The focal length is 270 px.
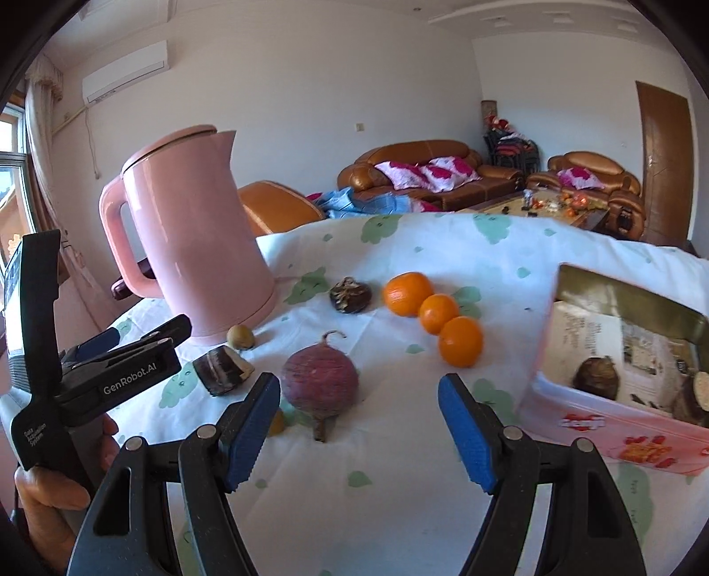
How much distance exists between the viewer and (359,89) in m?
2.20

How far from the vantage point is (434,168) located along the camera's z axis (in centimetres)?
236.8

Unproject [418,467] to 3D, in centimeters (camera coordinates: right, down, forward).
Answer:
(3.6, 9.4, 13.6)

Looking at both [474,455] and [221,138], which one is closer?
[474,455]

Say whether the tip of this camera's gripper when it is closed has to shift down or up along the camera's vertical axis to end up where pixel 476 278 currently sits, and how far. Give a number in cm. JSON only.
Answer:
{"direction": "up", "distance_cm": 6.4}

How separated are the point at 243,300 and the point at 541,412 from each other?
0.28 meters

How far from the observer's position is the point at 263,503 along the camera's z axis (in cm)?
12.7

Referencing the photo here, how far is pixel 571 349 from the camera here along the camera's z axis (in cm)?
17.3

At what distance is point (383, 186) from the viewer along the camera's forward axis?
7.380 feet

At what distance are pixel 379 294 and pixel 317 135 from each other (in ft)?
8.34

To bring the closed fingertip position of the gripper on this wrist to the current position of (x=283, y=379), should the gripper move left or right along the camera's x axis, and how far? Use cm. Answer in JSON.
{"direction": "left", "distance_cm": 4.8}

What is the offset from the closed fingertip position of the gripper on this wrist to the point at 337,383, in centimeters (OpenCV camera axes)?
(-1.3, 1.0, 2.8)

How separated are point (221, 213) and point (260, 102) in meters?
2.41

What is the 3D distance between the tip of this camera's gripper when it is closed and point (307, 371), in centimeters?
4.2

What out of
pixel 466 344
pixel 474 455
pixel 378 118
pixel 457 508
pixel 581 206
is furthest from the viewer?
pixel 378 118

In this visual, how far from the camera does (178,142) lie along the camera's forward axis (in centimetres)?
17.9

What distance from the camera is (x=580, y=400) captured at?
10.0 cm

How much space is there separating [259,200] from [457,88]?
11.809 ft

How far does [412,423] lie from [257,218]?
45.98 inches

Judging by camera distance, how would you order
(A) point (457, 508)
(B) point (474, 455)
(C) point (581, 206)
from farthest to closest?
(C) point (581, 206) → (A) point (457, 508) → (B) point (474, 455)

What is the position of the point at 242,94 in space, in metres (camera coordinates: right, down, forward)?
(-1.000, -1.831, 1.671)

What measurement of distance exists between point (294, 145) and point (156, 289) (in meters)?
2.39

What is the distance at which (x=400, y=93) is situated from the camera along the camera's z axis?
2.44m

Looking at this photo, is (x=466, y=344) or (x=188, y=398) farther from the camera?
(x=188, y=398)

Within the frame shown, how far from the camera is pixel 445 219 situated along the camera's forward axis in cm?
29.2

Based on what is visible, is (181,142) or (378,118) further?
(378,118)

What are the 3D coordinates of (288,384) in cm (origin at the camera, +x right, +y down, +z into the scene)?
(-4.3, 4.9, 16.0)
